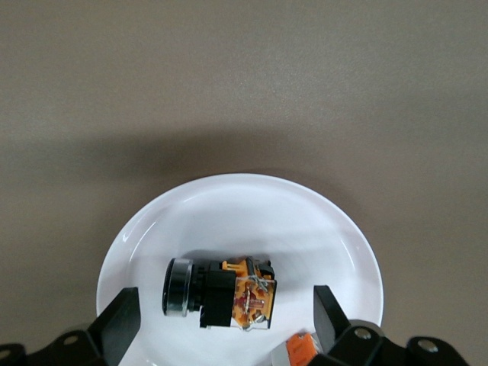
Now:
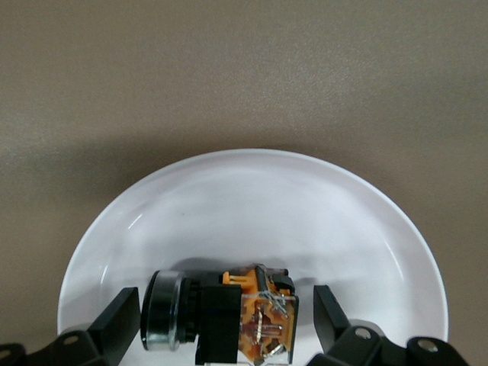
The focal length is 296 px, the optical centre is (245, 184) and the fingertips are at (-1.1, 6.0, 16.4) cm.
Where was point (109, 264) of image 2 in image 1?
[135, 252]
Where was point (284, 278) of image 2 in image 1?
[267, 267]
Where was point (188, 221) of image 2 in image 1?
[197, 222]
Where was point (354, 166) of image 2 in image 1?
[323, 187]
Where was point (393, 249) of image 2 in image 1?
[349, 250]
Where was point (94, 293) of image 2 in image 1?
[123, 273]
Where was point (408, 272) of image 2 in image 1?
[358, 266]
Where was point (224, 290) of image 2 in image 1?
[223, 274]
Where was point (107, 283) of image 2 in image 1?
[133, 265]
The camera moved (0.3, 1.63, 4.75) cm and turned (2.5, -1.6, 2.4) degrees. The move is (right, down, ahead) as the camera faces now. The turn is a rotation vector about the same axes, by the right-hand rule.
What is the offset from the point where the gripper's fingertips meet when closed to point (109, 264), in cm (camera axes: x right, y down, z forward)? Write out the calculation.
Match in image 1: (135, 252)
Lens distortion: small
With the camera's turn undone = (135, 252) rotated by (-2.5, 1.6, -2.4) degrees = (146, 269)
Disparity in x = 146 - 109 = 37 px
Pixels from centre = 146 - 245 = -99 px
Depth = (focal length × move right - pixels from centre × move ahead) / disparity = (296 × 0.3 - (-99) × 4.75) / 37 = (88.8 - (-470.25)) / 37 = 559.05 / 37 = 15.1 cm
Right of the camera = (x - centre x) × depth / focal length = (109 - 245) × 15.1 / 296 = -6.9 cm
Down from the camera = (y - centre y) × depth / focal length = (264 - 184) × 15.1 / 296 = 4.1 cm
From the fingertips = (right, down, depth) - fingertips = (-6.9, 4.1, 15.1) - (-1.1, 6.0, 16.4) = (-5.8, -1.9, -1.3) cm
Between the fingers? no
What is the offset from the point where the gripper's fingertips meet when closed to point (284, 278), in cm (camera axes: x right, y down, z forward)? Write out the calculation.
Match in image 1: (267, 267)
Lens distortion: small
With the camera's turn undone = (267, 267) rotated by (-2.5, 1.6, -2.4) degrees = (279, 280)
Disparity in x = 279 - 284 = -5 px, too small to triangulate
Depth by eye ≈ 14.4 cm
Right of the camera = (x - centre x) × depth / focal length = (284 - 245) × 14.4 / 296 = 1.9 cm
Down from the camera = (y - centre y) × depth / focal length = (278 - 184) × 14.4 / 296 = 4.6 cm
From the fingertips = (right, down, depth) - fingertips = (1.9, 4.6, 14.4) - (-1.1, 6.0, 16.4) = (3.0, -1.4, -2.0) cm
Between the fingers? maybe
